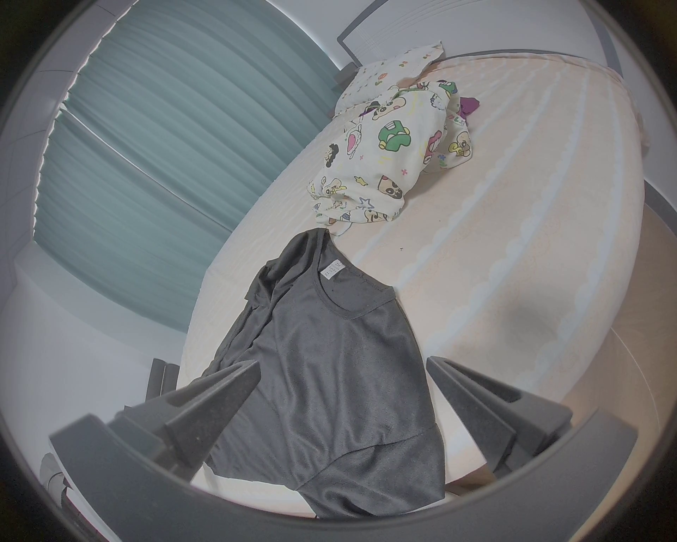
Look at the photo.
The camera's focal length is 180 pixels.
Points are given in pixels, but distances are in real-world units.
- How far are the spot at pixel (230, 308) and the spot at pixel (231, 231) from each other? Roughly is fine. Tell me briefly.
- About 1313 millimetres, straight-line.
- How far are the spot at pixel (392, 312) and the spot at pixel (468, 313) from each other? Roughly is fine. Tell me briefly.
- About 72 millimetres, straight-line.
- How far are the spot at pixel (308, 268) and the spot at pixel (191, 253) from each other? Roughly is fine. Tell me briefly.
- About 1821 millimetres, straight-line.
